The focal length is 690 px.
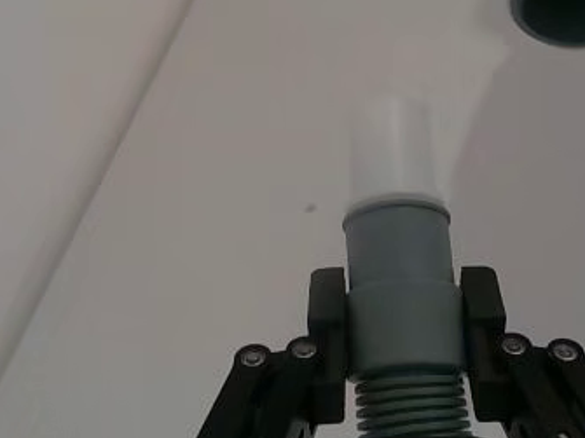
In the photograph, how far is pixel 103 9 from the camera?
0.494 m

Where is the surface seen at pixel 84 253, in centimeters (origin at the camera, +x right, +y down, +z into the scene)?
(-12.2, 2.0, 42.8)

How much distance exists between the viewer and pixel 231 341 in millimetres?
335

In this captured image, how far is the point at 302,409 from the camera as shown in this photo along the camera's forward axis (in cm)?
14.0

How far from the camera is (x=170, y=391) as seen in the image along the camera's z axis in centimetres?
33.3

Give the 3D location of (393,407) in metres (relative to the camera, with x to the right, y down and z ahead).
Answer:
(0.020, 0.037, 0.136)

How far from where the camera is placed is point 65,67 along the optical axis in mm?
463

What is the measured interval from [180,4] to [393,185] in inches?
17.91

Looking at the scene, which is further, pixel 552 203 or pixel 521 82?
pixel 521 82

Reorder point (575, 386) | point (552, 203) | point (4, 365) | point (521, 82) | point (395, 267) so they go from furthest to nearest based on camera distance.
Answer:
1. point (4, 365)
2. point (521, 82)
3. point (552, 203)
4. point (395, 267)
5. point (575, 386)

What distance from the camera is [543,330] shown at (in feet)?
0.871

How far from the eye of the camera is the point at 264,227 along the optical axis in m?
0.371

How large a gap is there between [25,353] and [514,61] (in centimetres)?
31.2

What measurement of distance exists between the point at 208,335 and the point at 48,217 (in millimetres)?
163

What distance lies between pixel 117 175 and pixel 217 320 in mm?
157

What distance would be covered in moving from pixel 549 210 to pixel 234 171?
186 millimetres

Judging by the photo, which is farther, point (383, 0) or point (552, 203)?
point (383, 0)

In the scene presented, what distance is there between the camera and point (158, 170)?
1.453ft

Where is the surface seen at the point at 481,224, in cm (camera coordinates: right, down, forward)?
(8.7, 0.2, 31.1)

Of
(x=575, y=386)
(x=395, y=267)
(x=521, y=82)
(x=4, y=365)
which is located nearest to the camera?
(x=575, y=386)

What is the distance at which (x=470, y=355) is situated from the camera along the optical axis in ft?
0.453

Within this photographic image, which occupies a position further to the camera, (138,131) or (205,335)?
(138,131)
